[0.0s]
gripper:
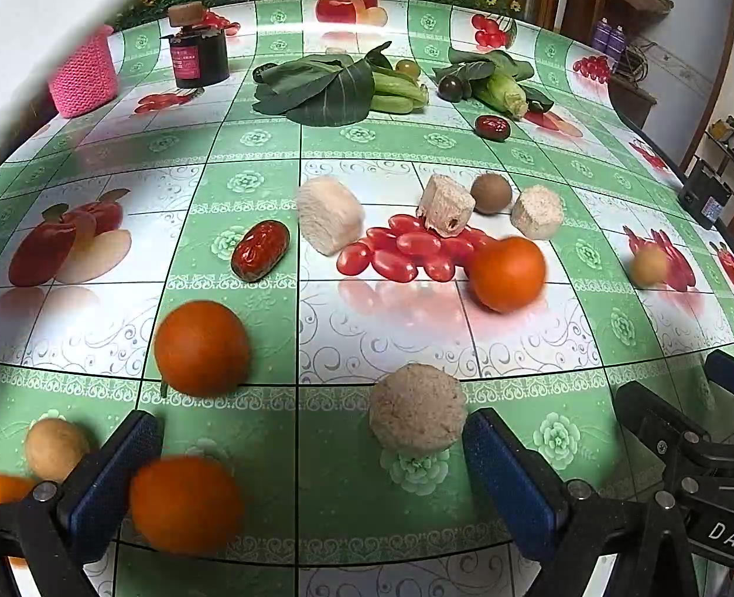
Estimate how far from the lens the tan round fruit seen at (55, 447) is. 0.072 m
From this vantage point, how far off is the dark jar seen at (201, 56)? 0.259 m
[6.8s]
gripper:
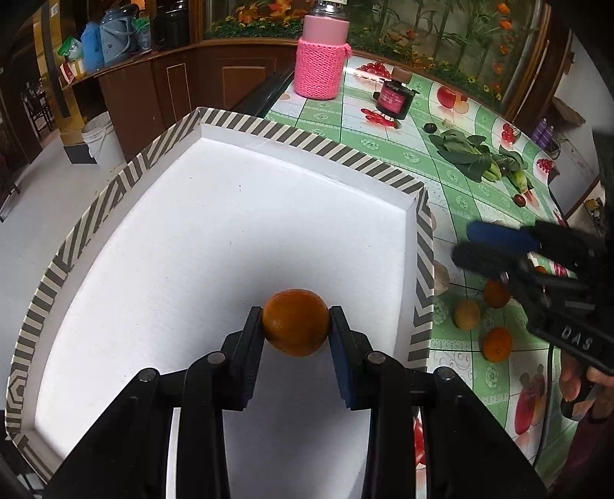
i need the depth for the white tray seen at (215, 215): 0.167 m
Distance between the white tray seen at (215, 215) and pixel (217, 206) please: 0.009 m
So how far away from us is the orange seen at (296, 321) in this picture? 0.102 m
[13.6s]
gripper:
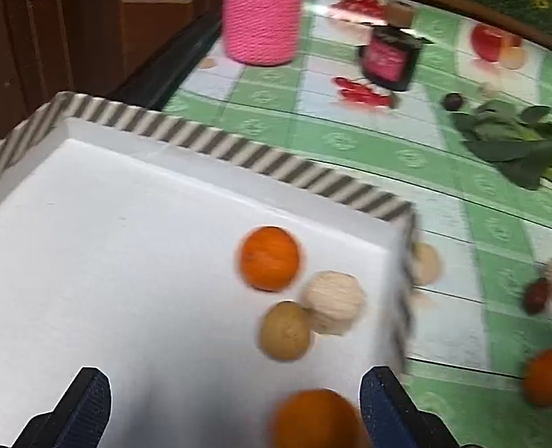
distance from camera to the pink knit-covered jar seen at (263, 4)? 0.350 m
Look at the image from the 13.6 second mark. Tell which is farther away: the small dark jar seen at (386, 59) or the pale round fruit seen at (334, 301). the small dark jar
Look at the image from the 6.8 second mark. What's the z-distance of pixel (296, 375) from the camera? 0.122 m
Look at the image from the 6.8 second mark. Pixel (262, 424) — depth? 0.104 m
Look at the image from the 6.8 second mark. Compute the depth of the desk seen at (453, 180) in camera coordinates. 0.259 m
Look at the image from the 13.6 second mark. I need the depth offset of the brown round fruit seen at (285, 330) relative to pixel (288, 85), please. -0.208 m
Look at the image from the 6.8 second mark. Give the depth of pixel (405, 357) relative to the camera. 0.124 m
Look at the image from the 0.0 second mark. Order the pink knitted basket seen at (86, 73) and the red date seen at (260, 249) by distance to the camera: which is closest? the red date
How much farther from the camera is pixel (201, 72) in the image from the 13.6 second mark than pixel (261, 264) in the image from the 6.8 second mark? 0.217 m
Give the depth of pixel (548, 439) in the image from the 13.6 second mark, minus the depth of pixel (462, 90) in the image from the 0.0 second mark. -0.124 m
